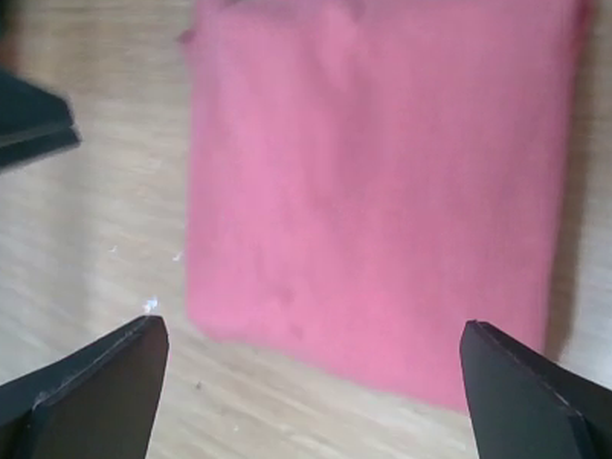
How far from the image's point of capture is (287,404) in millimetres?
401

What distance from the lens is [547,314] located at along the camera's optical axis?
0.284 m

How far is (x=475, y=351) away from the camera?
13.2 centimetres

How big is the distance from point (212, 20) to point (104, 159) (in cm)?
17.6

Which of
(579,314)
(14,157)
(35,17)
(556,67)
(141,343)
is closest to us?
(141,343)

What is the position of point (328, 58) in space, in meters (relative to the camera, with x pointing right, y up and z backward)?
(0.012, 0.084, -0.300)

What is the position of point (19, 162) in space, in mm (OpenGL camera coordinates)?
(-171, 40, -362)

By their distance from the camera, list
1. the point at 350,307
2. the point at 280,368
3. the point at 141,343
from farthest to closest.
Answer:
the point at 280,368 > the point at 350,307 > the point at 141,343

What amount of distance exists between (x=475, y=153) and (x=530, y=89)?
34mm

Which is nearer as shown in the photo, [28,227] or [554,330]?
[554,330]

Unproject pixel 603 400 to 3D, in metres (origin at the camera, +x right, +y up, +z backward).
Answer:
(0.046, -0.026, -0.089)

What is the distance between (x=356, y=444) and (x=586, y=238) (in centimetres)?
19.2

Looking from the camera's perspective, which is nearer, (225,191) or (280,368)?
(225,191)

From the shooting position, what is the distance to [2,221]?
610 mm

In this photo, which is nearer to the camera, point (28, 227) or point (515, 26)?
point (515, 26)

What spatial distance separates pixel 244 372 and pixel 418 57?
255 millimetres

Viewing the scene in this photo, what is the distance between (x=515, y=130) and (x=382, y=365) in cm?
13.4

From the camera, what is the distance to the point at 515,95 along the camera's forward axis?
9.76 inches

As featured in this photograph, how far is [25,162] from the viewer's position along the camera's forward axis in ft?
1.194

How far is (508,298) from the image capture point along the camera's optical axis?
0.263 m

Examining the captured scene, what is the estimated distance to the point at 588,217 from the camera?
0.267 meters

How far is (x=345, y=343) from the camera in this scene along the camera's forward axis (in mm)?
314

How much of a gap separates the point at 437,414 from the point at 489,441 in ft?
0.729
